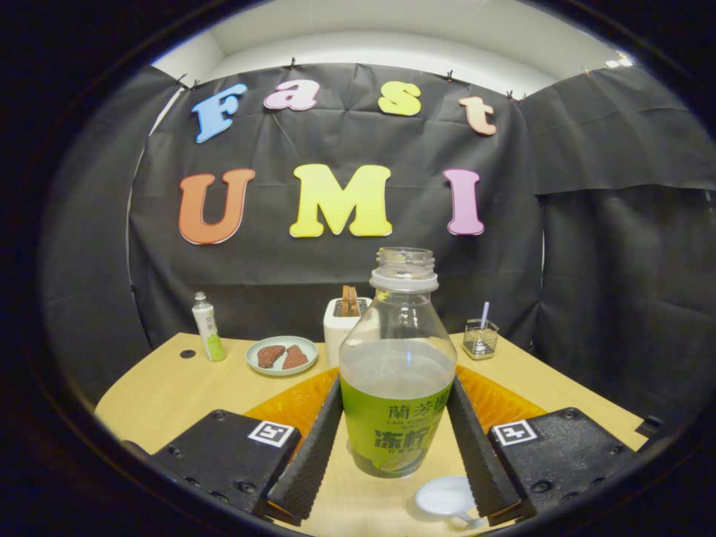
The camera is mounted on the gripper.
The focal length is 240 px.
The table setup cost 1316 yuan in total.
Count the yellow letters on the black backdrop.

Two

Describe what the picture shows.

A gripper holds an open clear bottle with a green label over a wooden table with a plate of food and other items, in front of a black backdrop with colourful letters reading "Fast UMI".

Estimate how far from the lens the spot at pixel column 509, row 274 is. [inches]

33.4

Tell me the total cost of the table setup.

1316 yuan

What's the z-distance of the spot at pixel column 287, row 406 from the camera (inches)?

3.7

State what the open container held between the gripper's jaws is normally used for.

Holding a drink

